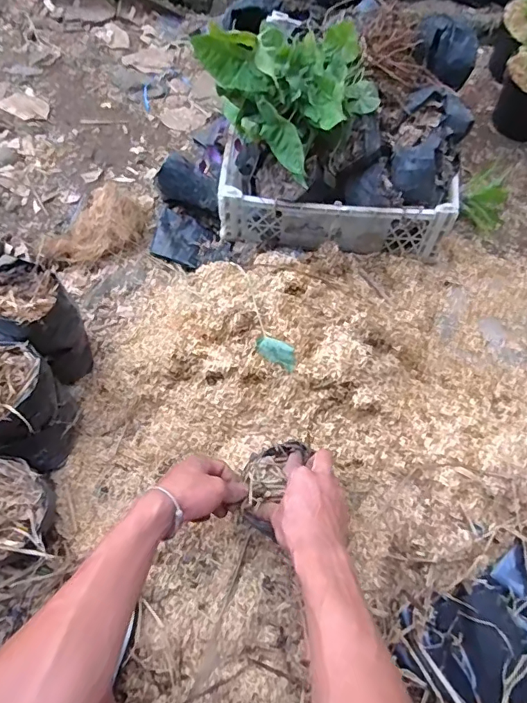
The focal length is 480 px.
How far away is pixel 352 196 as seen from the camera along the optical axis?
2.603 feet

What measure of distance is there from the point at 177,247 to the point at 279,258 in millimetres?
195

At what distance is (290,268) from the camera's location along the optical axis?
2.505 feet

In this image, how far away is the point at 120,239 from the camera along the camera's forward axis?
2.707 ft

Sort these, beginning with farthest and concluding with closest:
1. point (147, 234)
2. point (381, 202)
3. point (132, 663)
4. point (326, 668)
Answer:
point (147, 234) > point (381, 202) > point (132, 663) > point (326, 668)

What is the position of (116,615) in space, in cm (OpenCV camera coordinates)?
(-11.8, 21.1, 38.5)

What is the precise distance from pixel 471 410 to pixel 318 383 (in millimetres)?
239

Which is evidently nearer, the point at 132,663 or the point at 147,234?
the point at 132,663

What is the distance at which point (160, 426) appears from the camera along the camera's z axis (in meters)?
0.717

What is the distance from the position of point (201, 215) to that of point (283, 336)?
0.348 m

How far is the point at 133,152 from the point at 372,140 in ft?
1.658

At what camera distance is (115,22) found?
1178 mm

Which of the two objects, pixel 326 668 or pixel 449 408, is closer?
pixel 326 668

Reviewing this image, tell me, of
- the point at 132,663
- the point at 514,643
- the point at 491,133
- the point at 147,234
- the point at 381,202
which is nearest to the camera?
the point at 514,643

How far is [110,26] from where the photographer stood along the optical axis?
1174 mm

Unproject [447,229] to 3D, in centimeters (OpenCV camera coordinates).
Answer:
(30.8, -20.4, 80.5)

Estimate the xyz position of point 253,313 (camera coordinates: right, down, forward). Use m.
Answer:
(-0.015, -0.055, 0.695)

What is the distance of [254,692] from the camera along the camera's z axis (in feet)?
1.838

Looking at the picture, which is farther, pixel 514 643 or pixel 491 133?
pixel 491 133

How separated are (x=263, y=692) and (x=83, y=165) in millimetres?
936

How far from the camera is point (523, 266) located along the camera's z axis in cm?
91.5

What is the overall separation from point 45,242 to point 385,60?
648 mm

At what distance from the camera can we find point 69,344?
66.1cm
